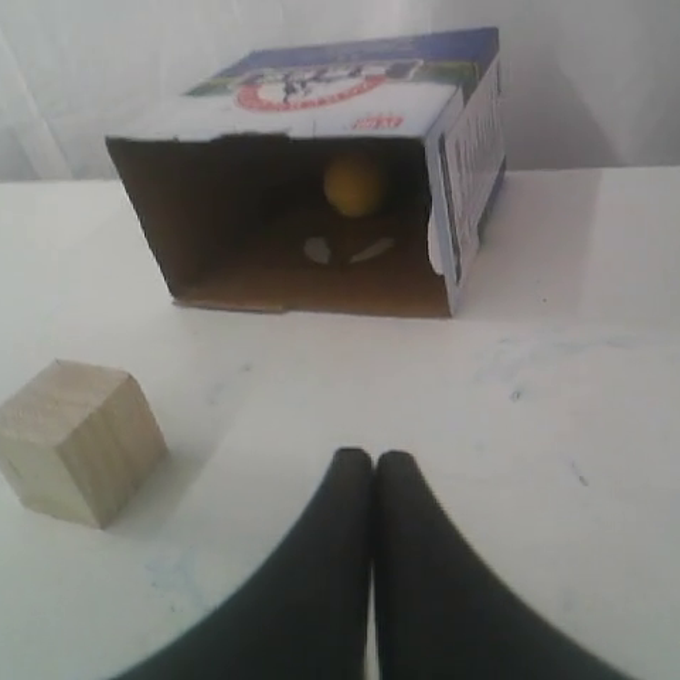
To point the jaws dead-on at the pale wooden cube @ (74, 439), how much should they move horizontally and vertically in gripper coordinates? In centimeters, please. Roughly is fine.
left by 15 cm, down by 12 cm
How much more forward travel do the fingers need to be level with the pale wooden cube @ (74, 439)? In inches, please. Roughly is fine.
9 in
